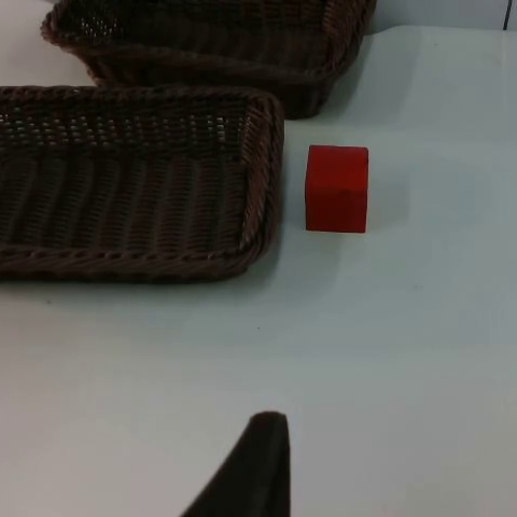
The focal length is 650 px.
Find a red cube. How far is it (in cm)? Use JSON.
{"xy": [337, 169], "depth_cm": 49.7}
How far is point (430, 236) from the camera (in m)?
0.519
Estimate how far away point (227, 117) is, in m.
0.551
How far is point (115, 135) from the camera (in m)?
0.563
